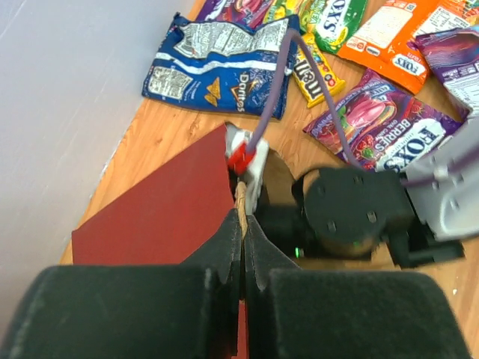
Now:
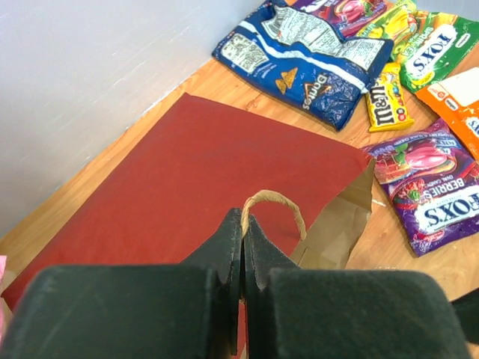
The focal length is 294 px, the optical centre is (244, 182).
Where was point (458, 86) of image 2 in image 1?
[372, 31]
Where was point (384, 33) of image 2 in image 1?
[286, 10]
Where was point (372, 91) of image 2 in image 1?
[296, 69]
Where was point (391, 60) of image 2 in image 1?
[303, 32]
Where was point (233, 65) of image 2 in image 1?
[164, 97]
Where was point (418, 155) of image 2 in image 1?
[358, 113]
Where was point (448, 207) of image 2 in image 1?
[403, 151]
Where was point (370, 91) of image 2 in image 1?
[295, 69]
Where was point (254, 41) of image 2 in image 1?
[172, 68]
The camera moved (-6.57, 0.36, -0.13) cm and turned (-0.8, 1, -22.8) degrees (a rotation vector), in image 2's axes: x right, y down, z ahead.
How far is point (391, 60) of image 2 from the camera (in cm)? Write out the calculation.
Match in image 1: (303, 32)
Lens distortion: small
Corrected for the turn = (303, 32) rotated by (0.8, -1, 22.8) degrees = (352, 61)
Parallax in x = 352 - 391 = -39 px
Pixels from centre = 352 - 244 = 108 px
Depth = (focal length * move right - pixels from centre * move ahead) / parallax = (294 * (-6.57) - 108 * (-0.13)) / (-39) = (-1931.58 - (-14.04)) / (-39) = -1917.54 / (-39) = 49.2 cm
